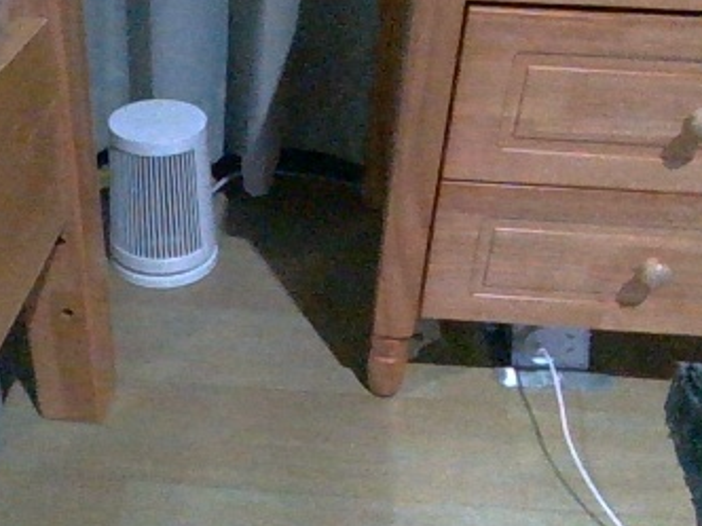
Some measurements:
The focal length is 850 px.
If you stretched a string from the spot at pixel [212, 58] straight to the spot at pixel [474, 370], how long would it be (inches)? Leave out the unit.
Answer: 18.2
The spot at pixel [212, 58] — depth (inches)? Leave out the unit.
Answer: 38.4
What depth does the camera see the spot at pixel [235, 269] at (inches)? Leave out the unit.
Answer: 39.8
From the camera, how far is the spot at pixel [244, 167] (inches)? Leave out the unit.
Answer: 42.8
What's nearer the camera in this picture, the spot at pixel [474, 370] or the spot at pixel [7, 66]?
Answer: spot at pixel [7, 66]
